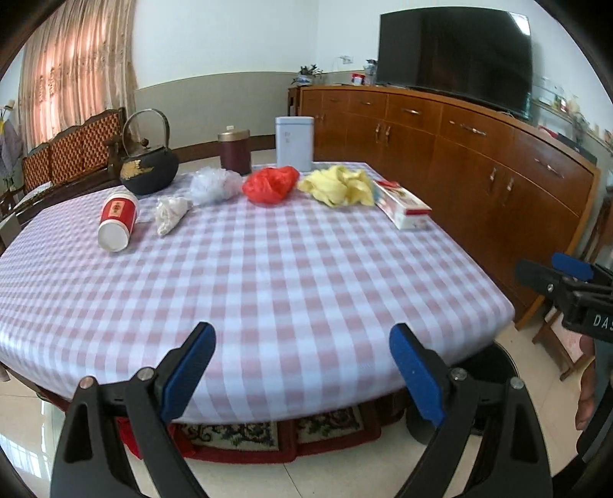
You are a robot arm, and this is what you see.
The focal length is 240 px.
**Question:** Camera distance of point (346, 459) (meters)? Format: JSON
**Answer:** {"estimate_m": 0.398}

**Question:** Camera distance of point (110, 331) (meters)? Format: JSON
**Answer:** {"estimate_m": 0.164}

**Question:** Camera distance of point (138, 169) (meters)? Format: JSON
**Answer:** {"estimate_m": 0.367}

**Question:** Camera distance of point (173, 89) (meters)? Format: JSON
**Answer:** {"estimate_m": 1.680}

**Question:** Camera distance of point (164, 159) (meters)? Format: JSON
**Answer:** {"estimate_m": 0.400}

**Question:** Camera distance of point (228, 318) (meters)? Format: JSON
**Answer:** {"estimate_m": 0.191}

